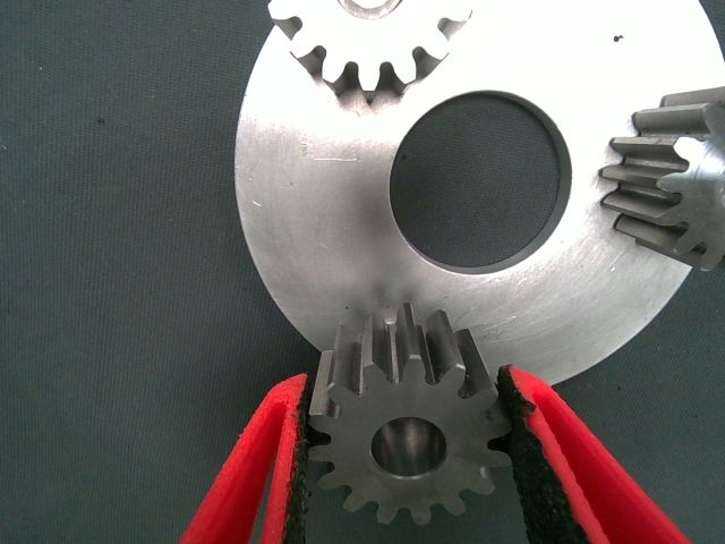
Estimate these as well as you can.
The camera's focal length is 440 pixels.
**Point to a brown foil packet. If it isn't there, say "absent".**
absent

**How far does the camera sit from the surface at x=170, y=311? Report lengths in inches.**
5.6 in

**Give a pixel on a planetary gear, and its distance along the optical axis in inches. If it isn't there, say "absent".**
x=406, y=435, 3.8 in

